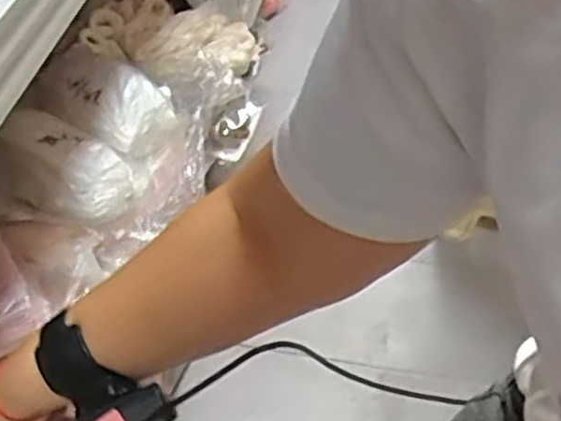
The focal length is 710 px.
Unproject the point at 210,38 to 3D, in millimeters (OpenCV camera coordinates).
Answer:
(-105, -251, 1035)

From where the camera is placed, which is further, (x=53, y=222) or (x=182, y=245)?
(x=53, y=222)

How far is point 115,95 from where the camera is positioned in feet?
2.654

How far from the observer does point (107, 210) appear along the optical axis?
0.747m

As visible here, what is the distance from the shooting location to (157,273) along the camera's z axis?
1.402 feet

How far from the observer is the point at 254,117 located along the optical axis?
3.399 ft

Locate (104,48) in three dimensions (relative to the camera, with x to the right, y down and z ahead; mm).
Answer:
(-253, -232, 994)

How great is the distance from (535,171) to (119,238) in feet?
1.993

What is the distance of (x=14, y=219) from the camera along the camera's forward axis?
75.9 centimetres

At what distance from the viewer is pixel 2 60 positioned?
0.455 m

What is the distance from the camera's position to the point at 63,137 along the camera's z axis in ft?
2.548

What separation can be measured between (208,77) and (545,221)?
27.44 inches

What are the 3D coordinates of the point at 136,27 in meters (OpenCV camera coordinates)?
(-0.211, -0.264, 1.012)

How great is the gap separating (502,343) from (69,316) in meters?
0.554

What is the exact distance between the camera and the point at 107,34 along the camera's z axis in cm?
99.2

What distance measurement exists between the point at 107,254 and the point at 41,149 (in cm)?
13.9

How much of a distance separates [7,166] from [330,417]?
510 mm

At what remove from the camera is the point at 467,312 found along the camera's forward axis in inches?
34.32

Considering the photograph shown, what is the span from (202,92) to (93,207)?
0.692ft
